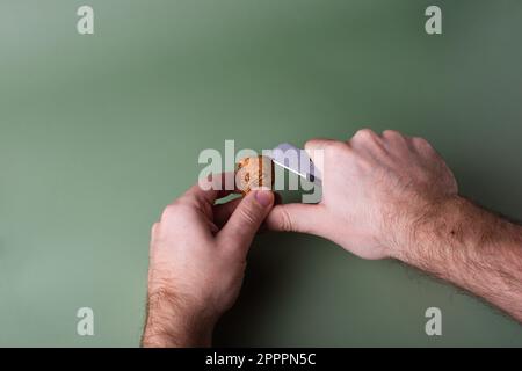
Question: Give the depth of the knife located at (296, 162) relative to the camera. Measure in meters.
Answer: Close to 0.653 m.

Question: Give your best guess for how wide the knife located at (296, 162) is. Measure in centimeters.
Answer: Maybe 2.0 cm.

